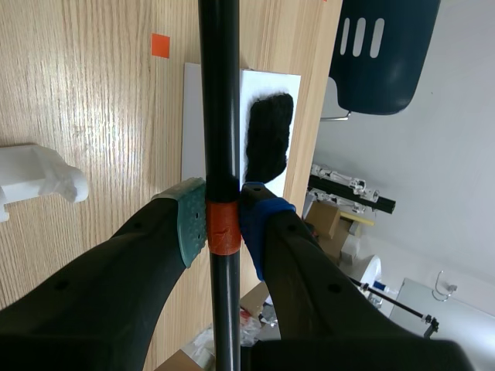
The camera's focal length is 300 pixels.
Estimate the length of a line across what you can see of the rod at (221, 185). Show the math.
True span ≈ 1.2 cm
Endpoints: (207, 185), (238, 185)
Apparent span = 238 - 207 = 31 px
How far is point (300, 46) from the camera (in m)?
0.47
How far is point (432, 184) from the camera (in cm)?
190.2
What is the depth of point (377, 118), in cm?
192.6
